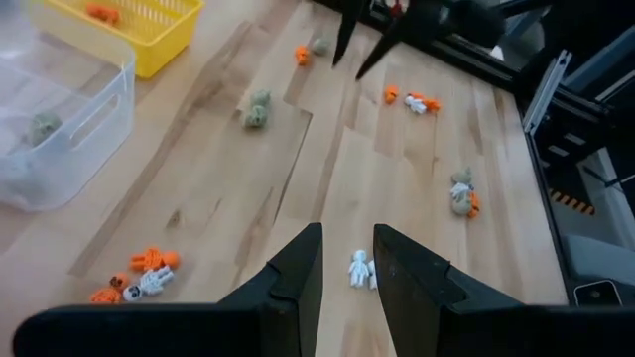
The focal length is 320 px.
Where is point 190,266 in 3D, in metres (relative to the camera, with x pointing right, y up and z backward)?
(-0.108, -0.070, -0.265)

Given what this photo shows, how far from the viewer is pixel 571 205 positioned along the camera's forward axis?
6.577ft

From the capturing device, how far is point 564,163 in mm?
711

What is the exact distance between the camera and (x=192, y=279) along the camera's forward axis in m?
0.260

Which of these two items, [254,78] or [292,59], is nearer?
[254,78]

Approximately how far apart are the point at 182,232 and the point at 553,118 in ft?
2.357

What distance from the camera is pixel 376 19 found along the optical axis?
58.0cm

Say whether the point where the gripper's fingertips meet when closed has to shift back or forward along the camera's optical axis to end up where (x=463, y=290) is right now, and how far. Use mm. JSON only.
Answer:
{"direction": "back", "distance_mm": 46}

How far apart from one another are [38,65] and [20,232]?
183 mm

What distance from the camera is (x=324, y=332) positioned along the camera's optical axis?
271mm

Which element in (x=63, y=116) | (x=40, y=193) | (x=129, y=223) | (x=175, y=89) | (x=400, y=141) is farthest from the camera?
(x=400, y=141)

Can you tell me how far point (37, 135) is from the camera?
0.265 meters

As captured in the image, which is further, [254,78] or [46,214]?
[254,78]

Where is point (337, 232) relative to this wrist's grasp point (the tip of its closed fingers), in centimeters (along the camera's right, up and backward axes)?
(0.8, -3.3, -21.9)

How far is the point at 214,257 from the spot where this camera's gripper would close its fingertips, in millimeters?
200

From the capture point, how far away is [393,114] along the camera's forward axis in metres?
0.469

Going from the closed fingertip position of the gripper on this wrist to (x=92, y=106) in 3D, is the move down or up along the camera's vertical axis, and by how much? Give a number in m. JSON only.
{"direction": "up", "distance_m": 0.073}

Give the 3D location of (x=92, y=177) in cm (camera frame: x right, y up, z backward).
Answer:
(-19.9, 0.4, -27.8)

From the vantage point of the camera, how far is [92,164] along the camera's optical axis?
267mm

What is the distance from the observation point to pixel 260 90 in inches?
15.18

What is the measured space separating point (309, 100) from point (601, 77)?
2.487 meters

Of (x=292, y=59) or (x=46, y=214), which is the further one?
(x=292, y=59)

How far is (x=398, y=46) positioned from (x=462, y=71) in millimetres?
140

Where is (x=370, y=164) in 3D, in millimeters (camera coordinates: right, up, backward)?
(62, 22, -398)

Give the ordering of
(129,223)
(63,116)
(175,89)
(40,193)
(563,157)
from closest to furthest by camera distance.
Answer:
(40,193) < (129,223) < (63,116) < (175,89) < (563,157)

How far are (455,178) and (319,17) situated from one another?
354 millimetres

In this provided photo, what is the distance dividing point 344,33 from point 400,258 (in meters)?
0.252
